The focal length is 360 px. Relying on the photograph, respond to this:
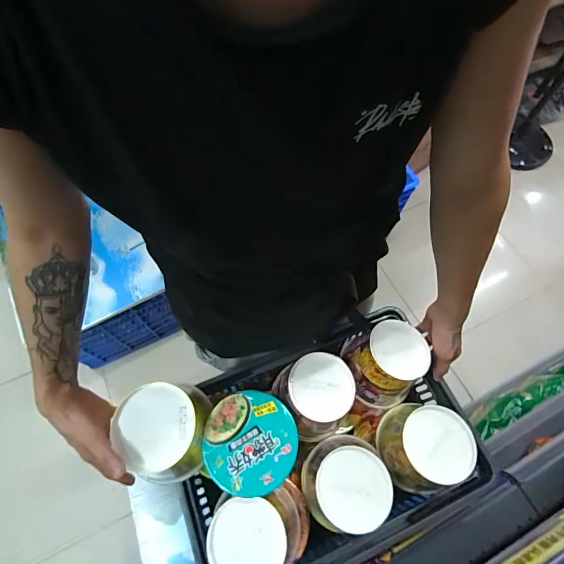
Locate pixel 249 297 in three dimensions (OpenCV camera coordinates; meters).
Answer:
(-0.038, 0.017, 0.431)

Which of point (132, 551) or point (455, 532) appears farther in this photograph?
point (132, 551)

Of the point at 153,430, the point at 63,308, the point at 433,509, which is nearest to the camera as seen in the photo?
the point at 63,308

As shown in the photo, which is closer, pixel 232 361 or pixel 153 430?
pixel 153 430

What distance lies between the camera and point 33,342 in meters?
0.439

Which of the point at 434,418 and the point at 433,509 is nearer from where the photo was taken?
the point at 434,418

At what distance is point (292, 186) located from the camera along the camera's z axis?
0.319 m

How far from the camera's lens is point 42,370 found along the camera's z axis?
1.484ft

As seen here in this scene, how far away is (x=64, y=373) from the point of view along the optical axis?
0.472 m

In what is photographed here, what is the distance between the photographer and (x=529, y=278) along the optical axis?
1.872 meters

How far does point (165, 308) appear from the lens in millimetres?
1275

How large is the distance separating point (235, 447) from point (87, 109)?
46.7 centimetres

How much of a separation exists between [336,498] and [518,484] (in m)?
0.365

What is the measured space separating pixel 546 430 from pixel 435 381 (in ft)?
1.645

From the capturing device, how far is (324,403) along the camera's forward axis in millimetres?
566

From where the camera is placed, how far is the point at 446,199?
1.412 ft

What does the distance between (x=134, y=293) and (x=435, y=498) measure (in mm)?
883

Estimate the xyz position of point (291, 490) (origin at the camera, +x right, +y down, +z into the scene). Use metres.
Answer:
(0.014, 0.334, 0.605)

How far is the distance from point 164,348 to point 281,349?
3.409 ft

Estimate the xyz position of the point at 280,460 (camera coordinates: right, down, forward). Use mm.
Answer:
(-3, 246, 518)

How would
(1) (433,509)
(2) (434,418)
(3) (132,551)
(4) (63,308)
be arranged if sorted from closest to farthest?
1. (4) (63,308)
2. (2) (434,418)
3. (1) (433,509)
4. (3) (132,551)

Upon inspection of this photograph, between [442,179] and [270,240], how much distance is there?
21.5 centimetres

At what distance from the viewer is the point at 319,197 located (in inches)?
13.22
